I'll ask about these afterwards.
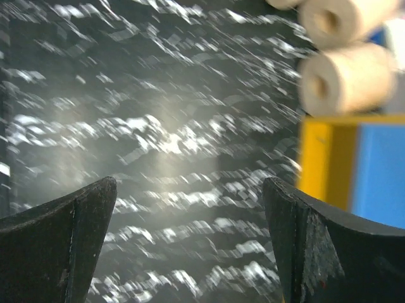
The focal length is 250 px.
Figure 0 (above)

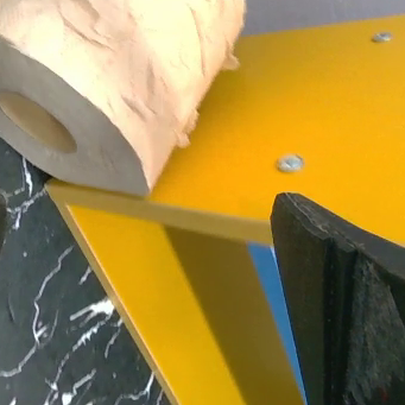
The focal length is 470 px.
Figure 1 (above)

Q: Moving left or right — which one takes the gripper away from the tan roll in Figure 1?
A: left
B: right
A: B
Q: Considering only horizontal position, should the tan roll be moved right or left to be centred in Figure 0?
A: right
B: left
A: B
